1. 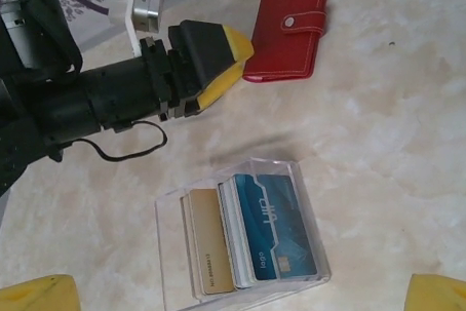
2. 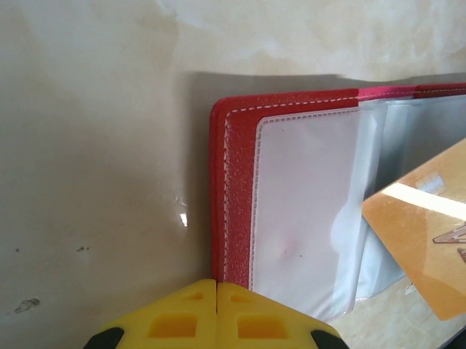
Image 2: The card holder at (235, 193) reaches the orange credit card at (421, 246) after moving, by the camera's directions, 0.080 m to the right, 0.023 m down and 0.037 m forward.
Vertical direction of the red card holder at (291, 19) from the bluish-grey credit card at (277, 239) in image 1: up
